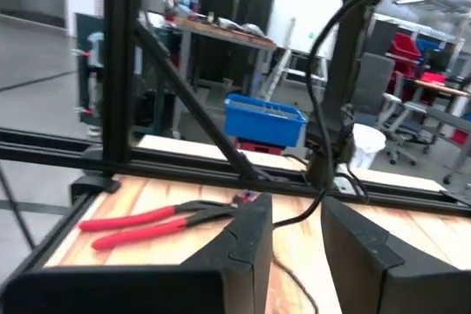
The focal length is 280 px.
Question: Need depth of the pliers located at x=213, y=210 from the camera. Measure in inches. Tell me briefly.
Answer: 16.0 inches.

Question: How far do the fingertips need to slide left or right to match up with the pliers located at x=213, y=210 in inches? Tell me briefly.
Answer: 3.8 inches to the left or so.

